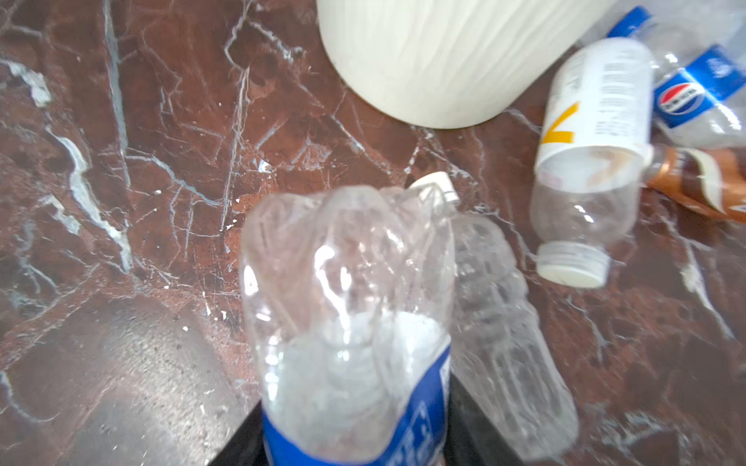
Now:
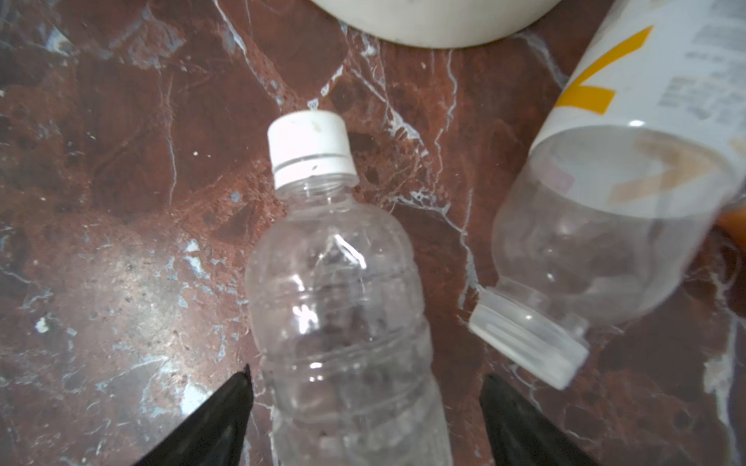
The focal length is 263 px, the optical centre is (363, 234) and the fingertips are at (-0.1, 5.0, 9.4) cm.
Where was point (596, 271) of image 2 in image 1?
[595, 218]
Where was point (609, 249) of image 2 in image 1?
[596, 206]
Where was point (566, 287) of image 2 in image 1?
[583, 229]
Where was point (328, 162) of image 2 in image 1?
[450, 195]
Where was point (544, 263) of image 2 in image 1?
[567, 222]
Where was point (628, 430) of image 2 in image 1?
[653, 326]
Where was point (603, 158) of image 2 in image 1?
[578, 163]
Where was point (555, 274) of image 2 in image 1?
[575, 226]
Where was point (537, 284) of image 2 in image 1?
[568, 233]
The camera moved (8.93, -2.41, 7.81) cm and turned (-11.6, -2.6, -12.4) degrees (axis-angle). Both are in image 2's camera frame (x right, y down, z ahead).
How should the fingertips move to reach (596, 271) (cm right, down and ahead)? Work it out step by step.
Same point in image 1: (595, 218)
Lens distortion: small
Corrected for the turn = (595, 218) rotated by (11.6, 2.6, 12.4) degrees = (624, 217)
Parallax in y = 217 − 271 = -54 px
Pixels from centre = 217 − 234 = -17 px
Depth = (focal length × move down − pixels from centre × move ahead) ÷ parallax = (263 × (-2.41) − (-17) × 7.81) ÷ (-54) = (-633.83 − (-132.77)) ÷ (-54) = -501.06 ÷ (-54) = 9.3 cm
Right of the camera = (x − centre x) × depth ÷ focal length = (596 − 363) × 9.3 ÷ 263 = 8.2 cm
Down from the camera = (y − centre y) × depth ÷ focal length = (271 − 234) × 9.3 ÷ 263 = 1.3 cm
From the fingertips = (right, down, depth) − fingertips = (8.2, 1.3, 9.3) − (-0.1, 5.0, 9.4) = (8.3, -3.7, -0.1) cm
Between the fingers? no
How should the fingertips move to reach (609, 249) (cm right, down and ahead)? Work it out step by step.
Same point in image 1: (596, 206)
Lens distortion: small, but non-square pixels can throw off triangulation
Depth ≈ 9.0 cm
Right of the camera = (x − centre x) × depth ÷ focal length = (609 − 363) × 9.0 ÷ 263 = 8.4 cm
Down from the camera = (y − centre y) × depth ÷ focal length = (249 − 234) × 9.0 ÷ 263 = 0.5 cm
From the fingertips = (right, down, depth) − fingertips = (8.4, 0.5, 9.0) − (-0.1, 5.0, 9.4) = (8.5, -4.5, -0.4) cm
Between the fingers? no
